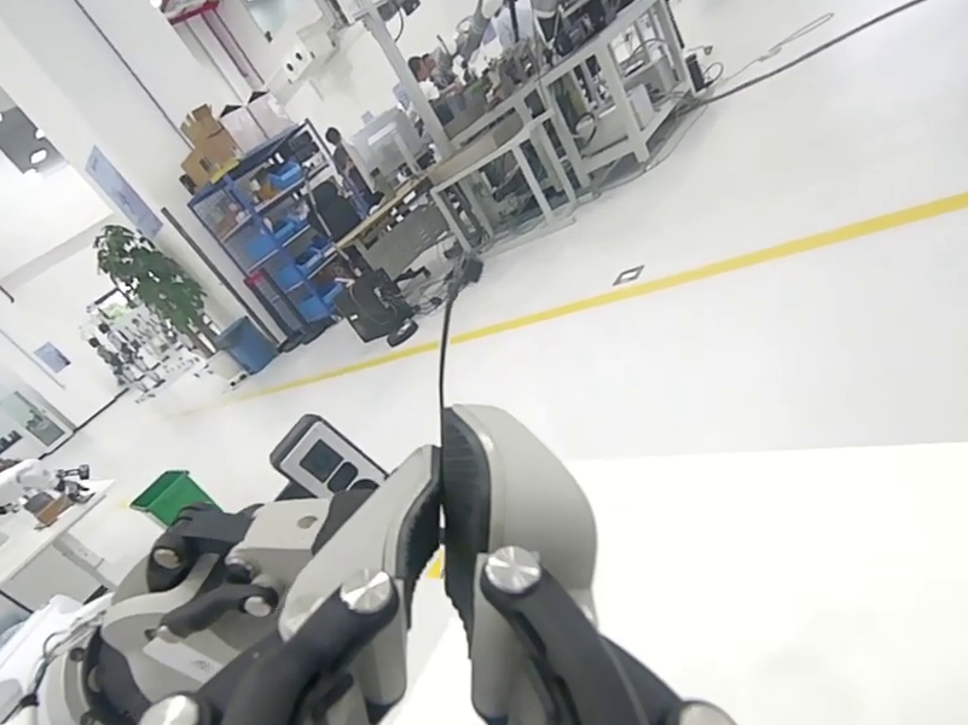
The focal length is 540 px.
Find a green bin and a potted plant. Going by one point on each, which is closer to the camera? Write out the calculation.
Green bin: pixel (174, 488), depth ≈ 238.6 cm
Potted plant: pixel (146, 276), depth ≈ 498.3 cm
Comparison: 238.6 < 498.3
Answer: green bin
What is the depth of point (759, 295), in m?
1.851
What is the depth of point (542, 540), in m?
0.097
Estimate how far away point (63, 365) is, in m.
6.248
